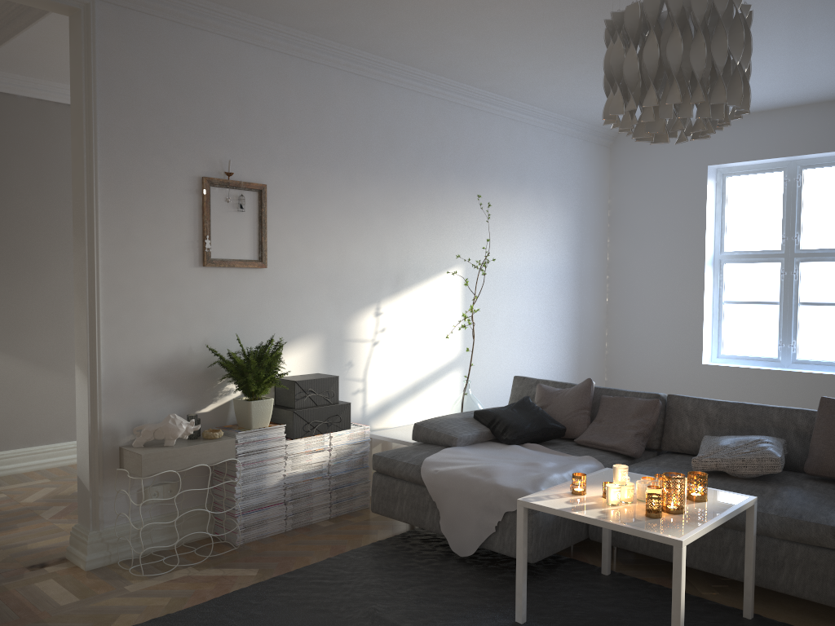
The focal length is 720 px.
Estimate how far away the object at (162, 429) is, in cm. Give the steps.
Opposite edges: (132, 444), (194, 421)
Physical span: about 32.0 cm
Span in the image = sqrt((194 - 132)^2 + (444 - 421)^2) = 66 px
Distance = focal length * physical span / span in the image = 720 * 32.0 / 66 = 349.1 cm
